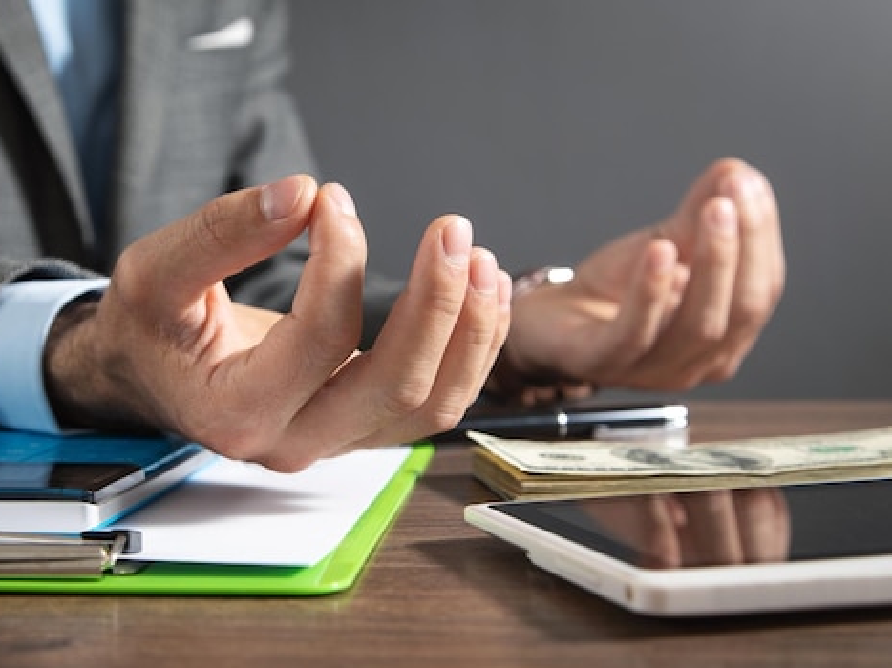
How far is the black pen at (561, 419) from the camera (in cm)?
81.4
